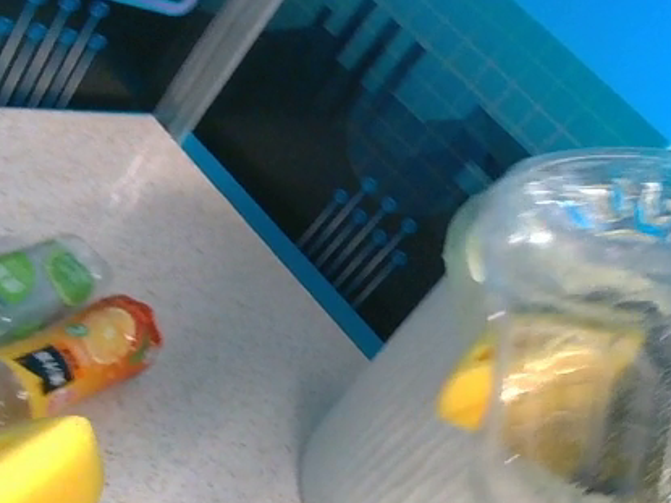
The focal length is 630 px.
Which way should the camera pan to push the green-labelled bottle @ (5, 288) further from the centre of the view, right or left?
right
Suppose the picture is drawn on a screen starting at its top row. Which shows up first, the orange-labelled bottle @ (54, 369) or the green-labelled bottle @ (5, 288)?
the green-labelled bottle
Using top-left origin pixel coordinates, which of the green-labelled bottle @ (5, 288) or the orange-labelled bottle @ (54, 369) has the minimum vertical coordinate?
the green-labelled bottle
